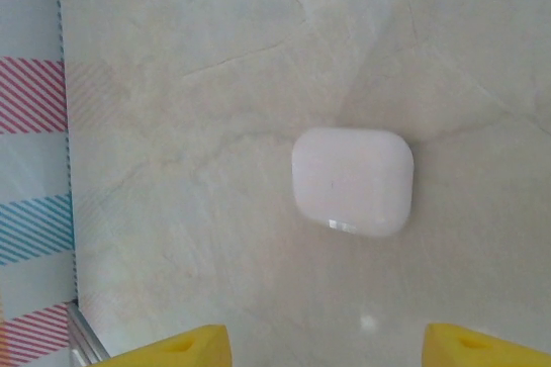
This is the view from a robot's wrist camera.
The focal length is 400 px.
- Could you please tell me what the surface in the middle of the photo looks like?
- Pale, marble-like surface with faint veins
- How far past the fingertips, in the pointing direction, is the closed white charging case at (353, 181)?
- Roughly 7.9 centimetres.
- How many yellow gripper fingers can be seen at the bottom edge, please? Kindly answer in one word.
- Two
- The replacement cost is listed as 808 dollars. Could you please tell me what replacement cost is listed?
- 808 dollars
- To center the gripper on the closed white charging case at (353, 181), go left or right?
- Right.
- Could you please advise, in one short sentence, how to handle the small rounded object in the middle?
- Grip it gently by its sides, as its smooth surface could slip or scratch.
